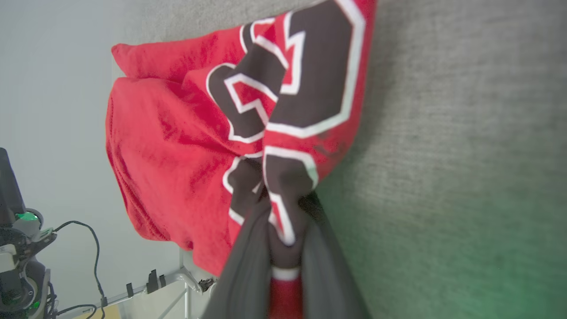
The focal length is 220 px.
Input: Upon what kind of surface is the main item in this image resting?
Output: It is resting on a plain grey surface.
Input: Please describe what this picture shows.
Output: The picture shows a red fabric item with dark grey and white patterned sections lying on a grey surface, with a blurred dark object in the foreground and some equipment and cables at the left edge.
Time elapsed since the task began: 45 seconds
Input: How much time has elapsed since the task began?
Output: A total of 45 seconds has elapsed since the task began.
Input: Please tell me the depth of the shirt at 168,146 as seen from the camera.
Output: 13.4 centimetres
